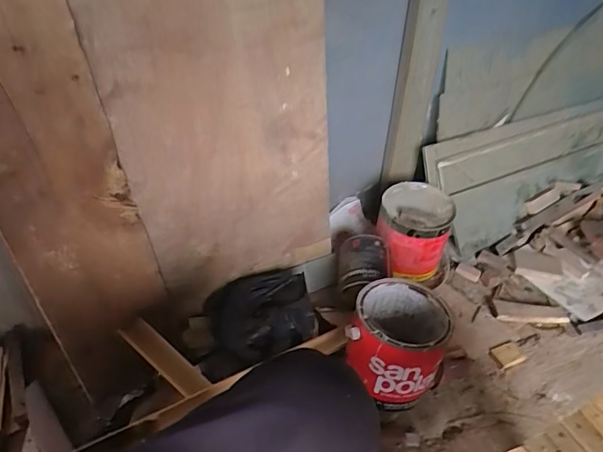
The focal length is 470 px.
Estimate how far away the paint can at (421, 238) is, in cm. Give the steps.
Endpoints: (416, 181), (416, 281)
True span ~ 21.7 cm
Span in the image = 281 - 181 = 100 px
Distance from the camera = focal length * true span / span in the image = 470 * 21.7 / 100 = 102.0 cm
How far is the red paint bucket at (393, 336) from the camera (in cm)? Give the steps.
Endpoints: (399, 278), (399, 411)
True span ~ 22.2 cm
Span in the image = 411 - 278 = 133 px
Distance from the camera = focal length * true span / span in the image = 470 * 22.2 / 133 = 78.5 cm
